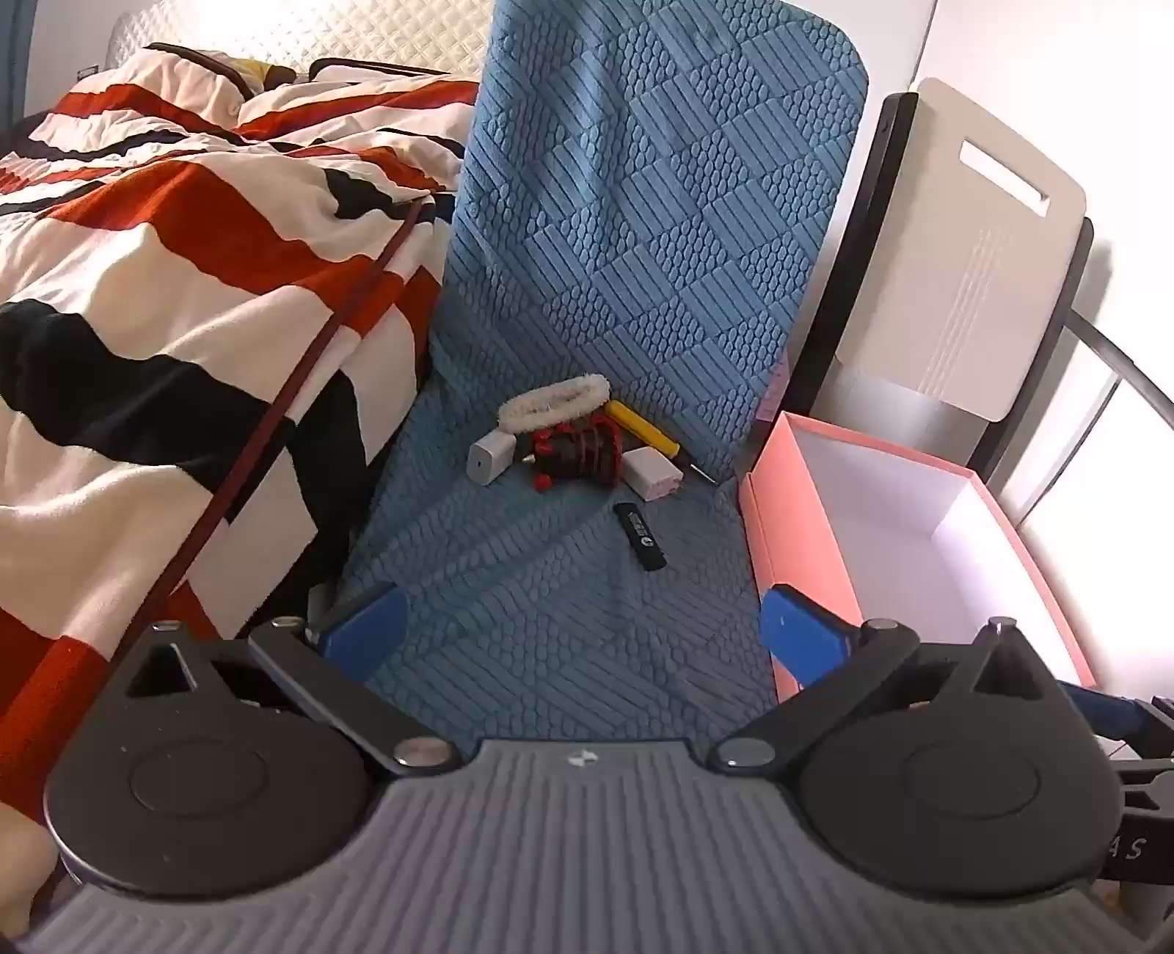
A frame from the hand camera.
will need to grip the white charger block located at 650,472, how wide is it
Answer:
About 0.065 m.
How far apart are the blue knitted cover located at 658,157 and the red-and-black toy located at 569,452 in real space, point to point?
Answer:
Around 0.312 m, point to point.
Along the viewing direction, how far away is the blue knitted cover?
Answer:
Roughly 0.471 m.
